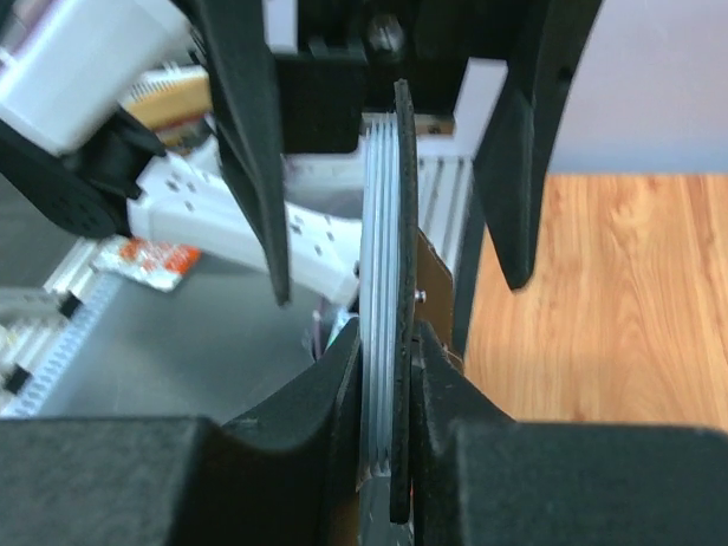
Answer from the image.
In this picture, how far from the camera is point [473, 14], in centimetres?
about 18.4 cm
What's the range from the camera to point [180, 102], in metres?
about 0.826 m
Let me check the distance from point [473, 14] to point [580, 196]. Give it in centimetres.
about 50.4 cm
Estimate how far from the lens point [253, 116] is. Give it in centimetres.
about 16.3 cm
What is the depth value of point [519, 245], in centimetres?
about 19.8 cm
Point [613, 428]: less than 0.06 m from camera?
yes
